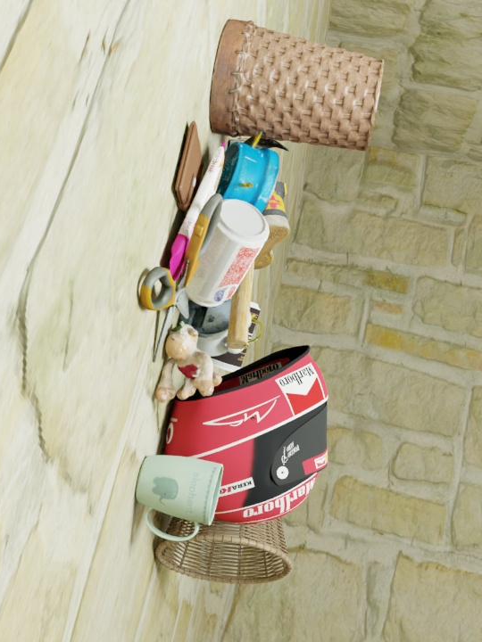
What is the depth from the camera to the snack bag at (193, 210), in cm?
101.2
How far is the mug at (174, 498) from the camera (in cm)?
109.0
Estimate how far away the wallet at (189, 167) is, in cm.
98.9
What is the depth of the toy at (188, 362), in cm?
107.7
